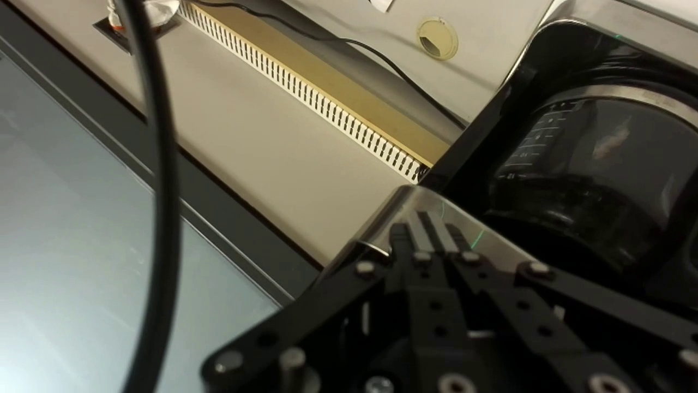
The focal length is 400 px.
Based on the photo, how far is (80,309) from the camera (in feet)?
2.261

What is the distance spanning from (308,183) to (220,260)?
0.646 feet

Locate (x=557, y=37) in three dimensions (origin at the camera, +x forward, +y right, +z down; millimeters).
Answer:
(289, 150, -115)

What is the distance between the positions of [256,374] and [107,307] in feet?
2.444

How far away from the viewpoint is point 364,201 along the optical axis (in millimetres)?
637

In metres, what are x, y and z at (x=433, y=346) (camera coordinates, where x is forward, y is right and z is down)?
(0.084, 0.018, 0.031)

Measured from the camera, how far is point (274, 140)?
0.703 meters

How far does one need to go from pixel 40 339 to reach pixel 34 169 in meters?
0.342

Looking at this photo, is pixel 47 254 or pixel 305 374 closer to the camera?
pixel 305 374

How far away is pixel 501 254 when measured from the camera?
0.195 m

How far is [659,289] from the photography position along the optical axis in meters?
0.201

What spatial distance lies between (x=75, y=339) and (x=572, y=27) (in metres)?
0.807

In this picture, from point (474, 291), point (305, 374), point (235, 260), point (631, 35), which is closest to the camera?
point (305, 374)

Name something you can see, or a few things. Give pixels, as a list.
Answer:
- silver band [501, 248]

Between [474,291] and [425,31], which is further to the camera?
[425,31]

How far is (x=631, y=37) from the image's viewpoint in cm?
26.2

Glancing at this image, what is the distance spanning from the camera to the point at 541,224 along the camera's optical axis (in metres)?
0.243

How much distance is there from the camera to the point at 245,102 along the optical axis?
0.746 metres
